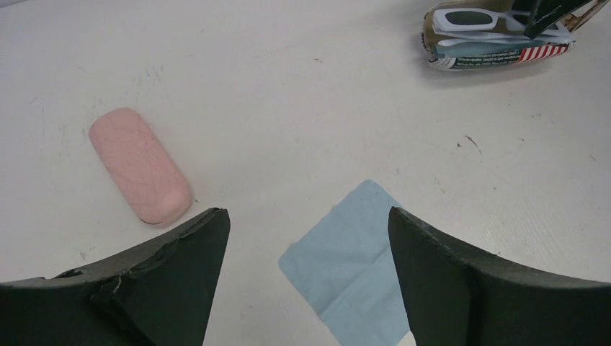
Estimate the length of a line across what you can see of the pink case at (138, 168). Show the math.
Actual size ≈ 6.3 cm
Edges: (115, 184), (166, 150)
Apparent size = sqrt((166 - 115)^2 + (184 - 150)^2) = 61 px
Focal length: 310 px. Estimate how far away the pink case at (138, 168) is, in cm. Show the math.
Depth = focal length * actual size / apparent size = 310 * 6.3 / 61 = 32.0 cm
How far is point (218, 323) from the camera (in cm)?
30.5
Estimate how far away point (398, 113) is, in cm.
38.2
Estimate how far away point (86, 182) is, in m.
0.372
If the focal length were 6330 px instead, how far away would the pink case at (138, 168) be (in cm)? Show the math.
Depth = focal length * actual size / apparent size = 6330 * 6.3 / 61 = 653.8 cm
